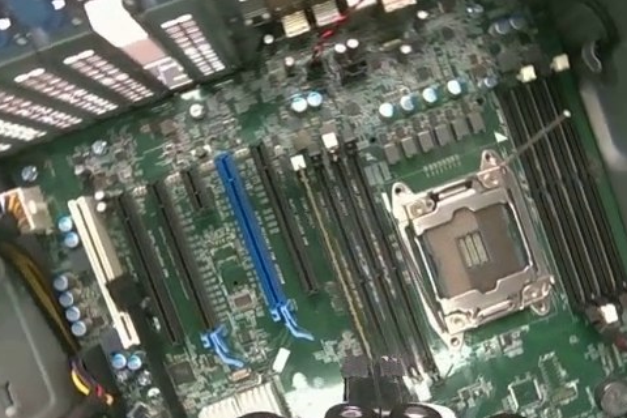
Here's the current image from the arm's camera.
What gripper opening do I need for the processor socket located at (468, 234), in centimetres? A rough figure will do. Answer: approximately 8 centimetres
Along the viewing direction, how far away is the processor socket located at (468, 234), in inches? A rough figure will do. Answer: approximately 12 inches
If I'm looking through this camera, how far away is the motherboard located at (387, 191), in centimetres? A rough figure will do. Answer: approximately 30 centimetres
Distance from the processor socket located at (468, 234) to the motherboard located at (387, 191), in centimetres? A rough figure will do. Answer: approximately 5 centimetres
